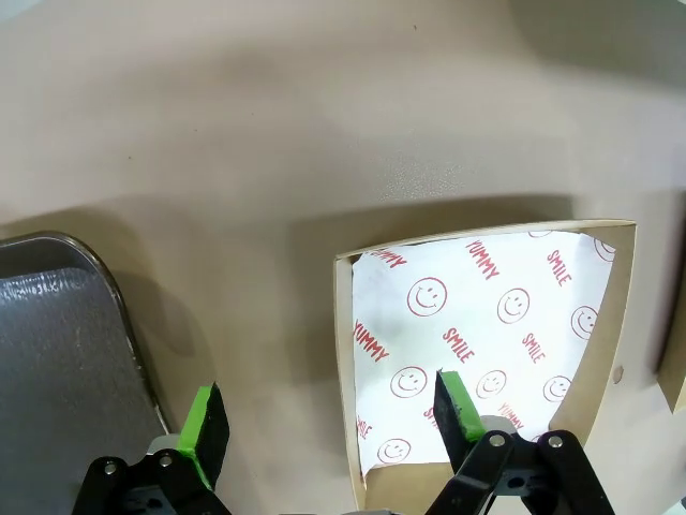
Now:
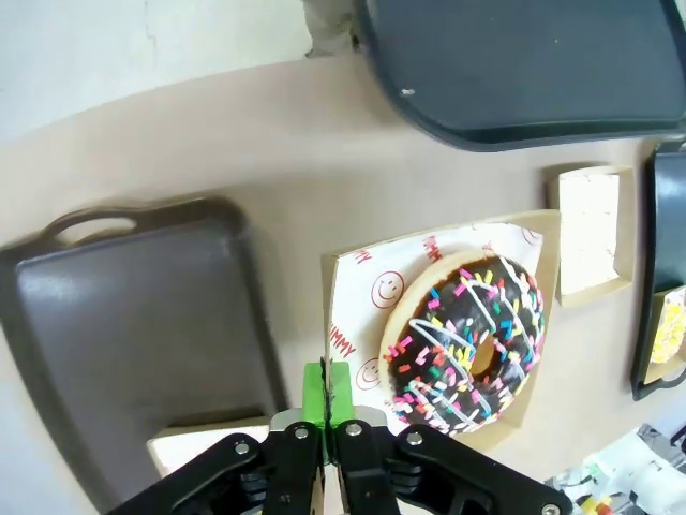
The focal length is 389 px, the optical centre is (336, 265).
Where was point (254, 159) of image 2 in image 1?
[159, 141]
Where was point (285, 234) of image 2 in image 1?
[227, 302]
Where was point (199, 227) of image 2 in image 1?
[63, 283]
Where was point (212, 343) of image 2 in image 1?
hidden
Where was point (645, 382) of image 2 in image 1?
out of view
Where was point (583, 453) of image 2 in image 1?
out of view
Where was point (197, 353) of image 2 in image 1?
hidden
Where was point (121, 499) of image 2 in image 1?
out of view
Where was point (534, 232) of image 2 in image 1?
moved
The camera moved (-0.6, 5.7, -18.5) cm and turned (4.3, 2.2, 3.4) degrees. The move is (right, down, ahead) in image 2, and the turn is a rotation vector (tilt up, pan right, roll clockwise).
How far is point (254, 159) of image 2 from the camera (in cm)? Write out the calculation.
Same point in image 1: (159, 141)
Lens distortion: too large to triangulate
Depth by eye ≈ 32.0 cm
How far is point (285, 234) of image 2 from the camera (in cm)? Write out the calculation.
Same point in image 1: (227, 302)
Lens distortion: small
Without the rotation = (227, 302) rotated by (-4.3, -2.2, -3.4) degrees = (213, 339)
Disparity in y = 339 − 234 = 105 px
Pixels from centre = 339 − 265 = 74 px
Depth = (focal length × move down − pixels from centre × move ahead) / disparity = (389 × 5.7 − 74 × (-18.5)) / 105 = (2217.3 − (-1369)) / 105 = 3586.3 / 105 = 34.2 cm
